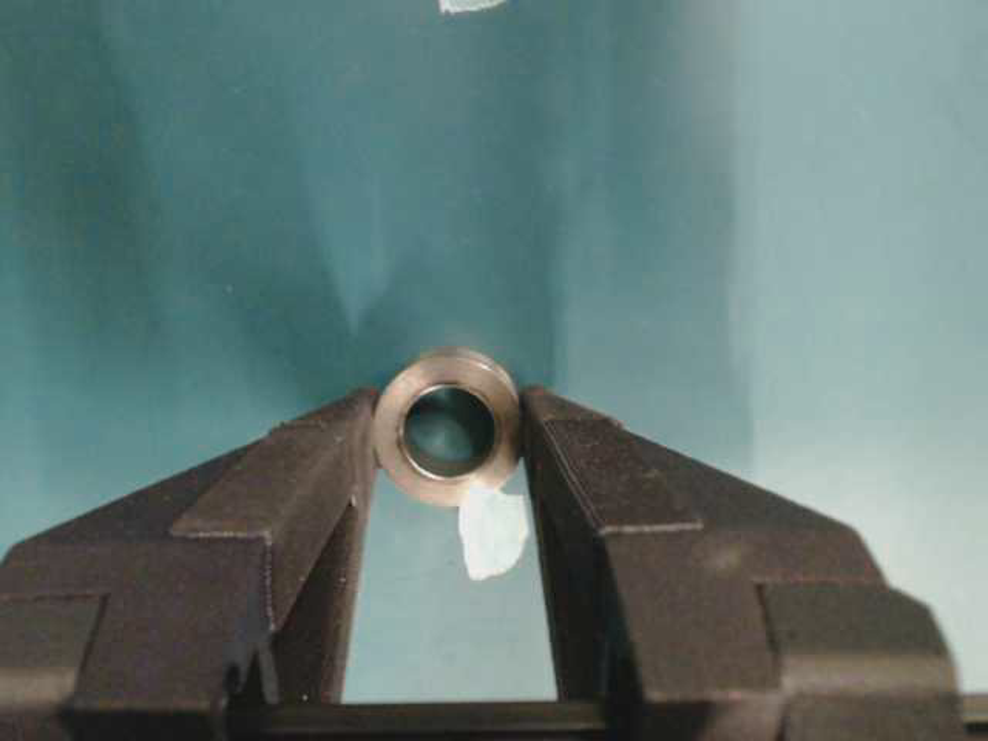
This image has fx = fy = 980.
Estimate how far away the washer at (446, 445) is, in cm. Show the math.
True span: about 2.6 cm
Edges: (446, 348), (446, 505)
Apparent span = 505 - 348 = 157 px
Depth = focal length * true span / apparent span = 980 * 2.6 / 157 = 16.2 cm
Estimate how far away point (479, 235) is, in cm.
14.7
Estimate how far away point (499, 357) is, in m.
0.151
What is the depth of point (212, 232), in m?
0.149
